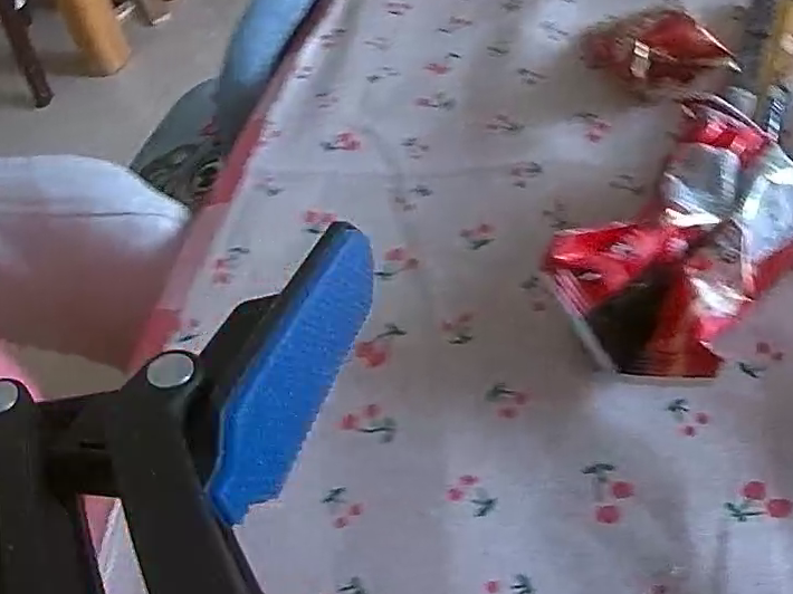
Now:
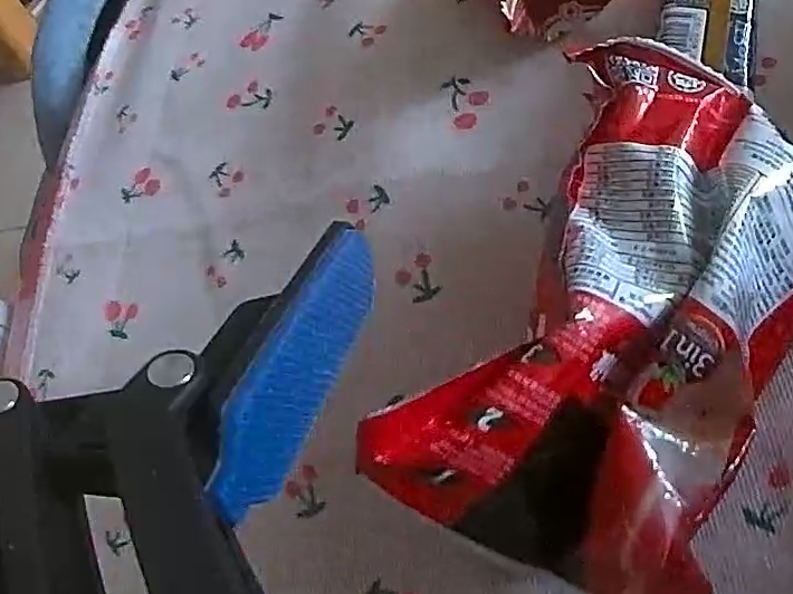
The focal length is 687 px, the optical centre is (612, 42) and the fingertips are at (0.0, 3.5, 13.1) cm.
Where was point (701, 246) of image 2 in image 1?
[737, 201]
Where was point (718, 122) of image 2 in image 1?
[755, 145]
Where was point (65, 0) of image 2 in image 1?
[268, 9]
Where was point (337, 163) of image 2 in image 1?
[504, 148]
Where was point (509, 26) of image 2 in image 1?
[634, 83]
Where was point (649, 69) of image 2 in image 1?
[717, 113]
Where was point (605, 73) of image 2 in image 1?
[691, 109]
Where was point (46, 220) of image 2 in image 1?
[244, 153]
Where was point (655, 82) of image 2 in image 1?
[720, 119]
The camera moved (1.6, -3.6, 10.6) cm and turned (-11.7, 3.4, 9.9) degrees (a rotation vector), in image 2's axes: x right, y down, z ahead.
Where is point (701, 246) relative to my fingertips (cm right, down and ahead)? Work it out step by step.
Same point in image 1: (737, 201)
Lens distortion: small
Without the rotation = (737, 201) rotated by (11.7, -3.4, -9.9) degrees = (706, 38)
Parallax in y = 38 - 246 = -208 px
Pixels from centre = 38 - 42 = -4 px
Depth = (focal length * move down - pixels from centre * move ahead) / parallax = (687 * (-3.6) - (-4) * 10.6) / (-208) = (-2473.2 - (-42.4)) / (-208) = -2430.8 / (-208) = 11.7 cm
Right of the camera ~ 1.6 cm
Down from the camera ~ 3.6 cm
From the fingertips = (right, down, depth) - fingertips = (1.6, 3.6, 11.7) - (0.0, 3.5, 13.1) = (1.6, 0.1, -1.4) cm
If I closed now, would that point be between the fingertips? yes
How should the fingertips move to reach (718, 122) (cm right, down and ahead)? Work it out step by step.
Same point in image 1: (755, 145)
Lens distortion: small
Without the rotation = (755, 145) rotated by (11.7, -3.4, -9.9) degrees = (716, -18)
Parallax in y = -18 - 122 = -140 px
Pixels from centre = -18 - 42 = -60 px
Depth = (focal length * move down - pixels from centre * move ahead) / parallax = (687 * (-3.6) - (-60) * 10.6) / (-140) = (-2473.2 - (-636)) / (-140) = -1837.2 / (-140) = 13.1 cm
Right of the camera = (x - centre x) * depth / focal length = (718 - 612) * 13.1 / 687 = 2.0 cm
Down from the camera = (y - centre y) * depth / focal length = (122 - 42) * 13.1 / 687 = 1.5 cm
From the fingertips = (right, down, depth) - fingertips = (2.0, 1.5, 13.1) - (0.0, 3.5, 13.1) = (2.0, -2.0, 0.0) cm
If I closed now, would that point be between the fingertips? no
